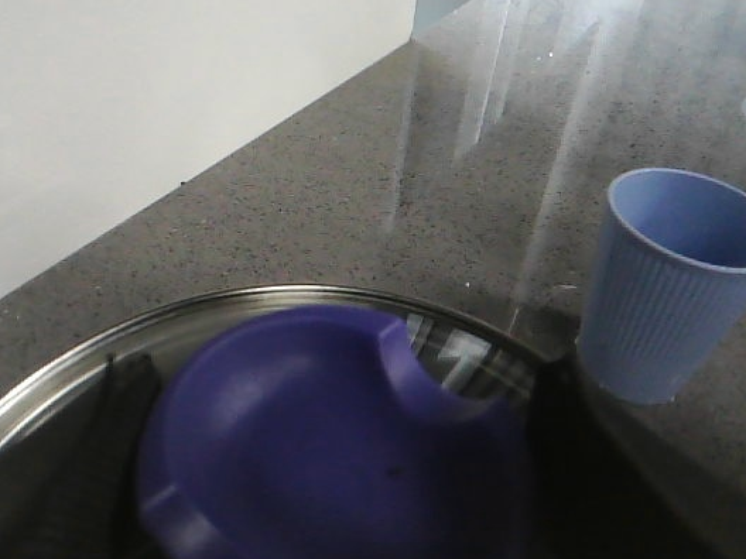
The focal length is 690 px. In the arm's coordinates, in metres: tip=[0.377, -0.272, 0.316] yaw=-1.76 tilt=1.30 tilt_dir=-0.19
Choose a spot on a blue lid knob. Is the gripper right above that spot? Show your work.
Blue lid knob: pixel (329, 448)
Going straight down, the gripper lands at: (347, 421)
Offset right in the picture ≈ -0.003 m
Offset up in the picture ≈ -0.005 m
Picture right, in the arm's axes = (cos(yaw), sin(yaw)) = (cos(-1.76), sin(-1.76)) = (-0.188, -0.982)
Picture up, in the arm's axes = (-sin(yaw), cos(yaw)) = (0.982, -0.188)
Move = offset right × picture right + offset up × picture up = -0.003 × (-0.188, -0.982) + (-0.005) × (0.982, -0.188) = (-0.004, 0.004) m
Target = tip + move = (0.377, -0.272) + (-0.004, 0.004) = (0.373, -0.268) m
Distance to move = √((-0.004)² + 0.004²) = 0.006 m
Lined up (within 0.02 m)? 0.006 < 0.02, so yes
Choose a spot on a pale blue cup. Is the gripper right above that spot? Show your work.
Pale blue cup: pixel (684, 280)
Going straight down, the gripper lands at: (347, 421)
Offset right in the picture ≈ 0.158 m
Offset up in the picture ≈ 0.167 m
Picture right, in the arm's axes = (cos(yaw), sin(yaw)) = (cos(-1.76), sin(-1.76)) = (-0.188, -0.982)
Picture up, in the arm's axes = (-sin(yaw), cos(yaw)) = (0.982, -0.188)
Move = offset right × picture right + offset up × picture up = 0.158 × (-0.188, -0.982) + 0.167 × (0.982, -0.188) = (0.134, -0.187) m
Target = tip + move = (0.377, -0.272) + (0.134, -0.187) = (0.511, -0.459) m
Distance to move = √(0.134² + (-0.187)²) = 0.230 m
Lined up (within 0.02 m)? 0.230 ≥ 0.02, so no
